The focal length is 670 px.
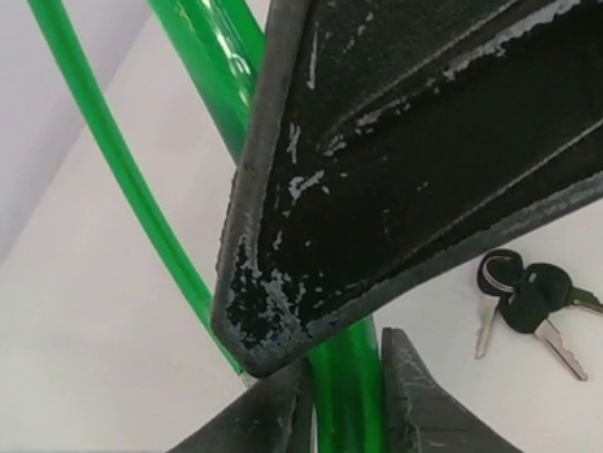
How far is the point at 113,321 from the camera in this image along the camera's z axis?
0.472 metres

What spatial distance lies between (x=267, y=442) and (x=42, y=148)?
1.972 ft

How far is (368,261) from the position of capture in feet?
0.312

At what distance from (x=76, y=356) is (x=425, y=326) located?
267mm

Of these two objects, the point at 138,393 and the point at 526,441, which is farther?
the point at 138,393

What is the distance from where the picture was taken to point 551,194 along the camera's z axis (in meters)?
0.089

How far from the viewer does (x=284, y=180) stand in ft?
0.300

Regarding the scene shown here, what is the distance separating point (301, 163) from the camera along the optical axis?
0.091 m

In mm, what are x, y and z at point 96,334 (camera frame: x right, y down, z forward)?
(-141, 76, 475)

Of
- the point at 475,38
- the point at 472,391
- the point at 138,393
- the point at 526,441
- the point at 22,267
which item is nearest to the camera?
the point at 475,38

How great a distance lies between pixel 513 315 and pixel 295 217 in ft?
0.756

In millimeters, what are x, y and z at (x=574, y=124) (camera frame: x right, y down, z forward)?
(38, -14, 90)

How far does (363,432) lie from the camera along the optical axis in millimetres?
112

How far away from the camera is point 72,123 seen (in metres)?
0.648

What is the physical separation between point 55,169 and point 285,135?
59.6 centimetres

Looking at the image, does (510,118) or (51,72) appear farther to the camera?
(51,72)

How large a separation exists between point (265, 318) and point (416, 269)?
0.023 metres

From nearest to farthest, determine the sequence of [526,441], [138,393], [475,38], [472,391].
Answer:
[475,38] < [526,441] < [472,391] < [138,393]

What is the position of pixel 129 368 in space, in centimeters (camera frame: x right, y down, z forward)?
(-11.1, 9.3, 44.0)

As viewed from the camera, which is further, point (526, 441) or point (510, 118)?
point (526, 441)

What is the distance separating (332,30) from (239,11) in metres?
0.021

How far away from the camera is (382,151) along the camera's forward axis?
0.090m

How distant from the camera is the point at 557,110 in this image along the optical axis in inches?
3.50
